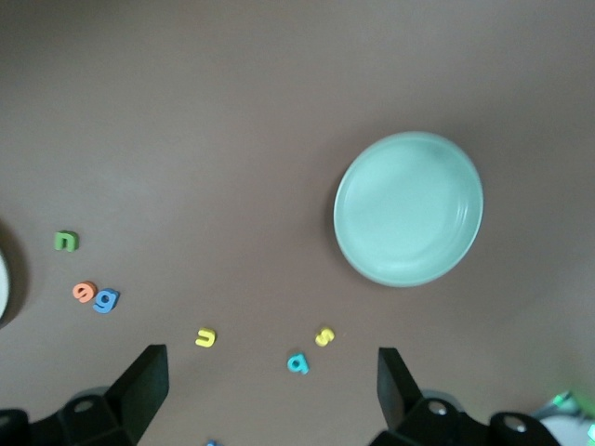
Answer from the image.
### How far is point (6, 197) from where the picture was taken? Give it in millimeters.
Looks like 448 millimeters.

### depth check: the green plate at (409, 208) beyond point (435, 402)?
yes

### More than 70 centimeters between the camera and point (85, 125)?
no

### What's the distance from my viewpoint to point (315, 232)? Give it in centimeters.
I'd estimate 48.6 centimeters.

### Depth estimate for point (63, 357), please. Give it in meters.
Around 0.498 meters.

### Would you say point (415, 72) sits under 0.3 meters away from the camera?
no

